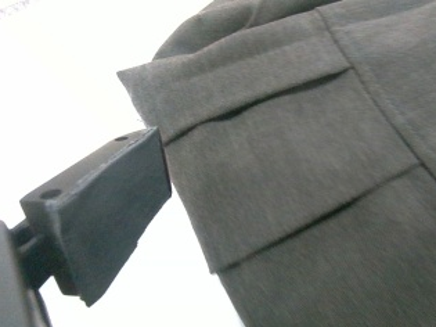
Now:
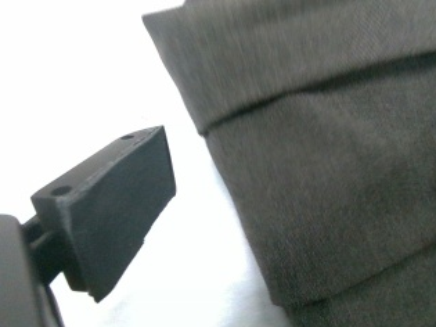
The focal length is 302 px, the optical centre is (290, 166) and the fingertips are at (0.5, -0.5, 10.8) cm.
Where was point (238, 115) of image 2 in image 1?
[180, 137]
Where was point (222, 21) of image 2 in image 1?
[169, 75]
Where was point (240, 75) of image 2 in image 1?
[180, 110]
